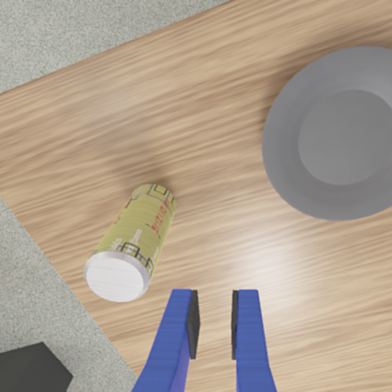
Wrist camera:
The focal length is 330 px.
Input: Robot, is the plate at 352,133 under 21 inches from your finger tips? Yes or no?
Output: Yes
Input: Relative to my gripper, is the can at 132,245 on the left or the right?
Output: Going by the photo, left.
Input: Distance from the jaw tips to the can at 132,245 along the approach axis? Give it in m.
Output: 0.130 metres from the fingertips.
